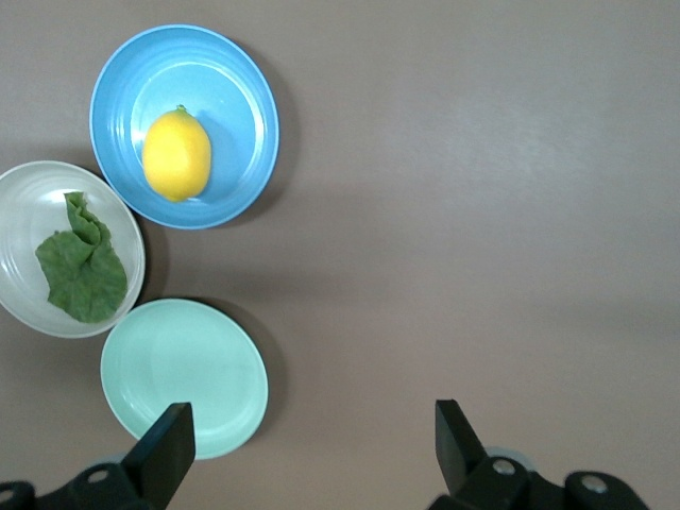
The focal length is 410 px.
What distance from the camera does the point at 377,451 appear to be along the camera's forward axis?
486 millimetres

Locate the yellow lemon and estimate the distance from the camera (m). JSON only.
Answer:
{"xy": [176, 155], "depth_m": 0.376}

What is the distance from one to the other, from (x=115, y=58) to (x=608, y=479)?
48.7 centimetres

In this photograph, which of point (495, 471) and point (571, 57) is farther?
point (571, 57)

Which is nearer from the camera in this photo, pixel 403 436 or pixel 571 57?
pixel 571 57

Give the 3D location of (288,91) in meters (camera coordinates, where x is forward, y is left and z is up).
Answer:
(0.417, 0.055, 0.168)

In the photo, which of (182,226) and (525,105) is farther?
(182,226)

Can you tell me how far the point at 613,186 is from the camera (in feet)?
1.326

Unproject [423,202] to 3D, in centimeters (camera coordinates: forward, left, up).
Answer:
(42.6, -8.4, 5.6)

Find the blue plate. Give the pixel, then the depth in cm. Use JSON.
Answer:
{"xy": [234, 96], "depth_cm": 41.7}

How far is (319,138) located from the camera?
424 mm

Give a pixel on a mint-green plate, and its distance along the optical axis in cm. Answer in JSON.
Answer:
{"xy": [181, 377], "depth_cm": 48.3}

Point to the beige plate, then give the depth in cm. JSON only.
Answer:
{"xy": [21, 213], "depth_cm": 45.7}

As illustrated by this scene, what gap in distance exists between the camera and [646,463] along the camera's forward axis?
457 mm

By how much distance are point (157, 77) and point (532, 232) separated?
1.367 feet

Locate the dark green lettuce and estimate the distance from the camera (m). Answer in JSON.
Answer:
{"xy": [81, 267], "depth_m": 0.461}

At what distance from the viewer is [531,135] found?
15.86 inches

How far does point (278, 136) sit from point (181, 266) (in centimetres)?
18.5

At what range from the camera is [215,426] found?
0.490 metres

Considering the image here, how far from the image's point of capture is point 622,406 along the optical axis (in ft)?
1.466

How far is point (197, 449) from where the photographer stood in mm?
492

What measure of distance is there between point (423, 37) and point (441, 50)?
0.070 feet
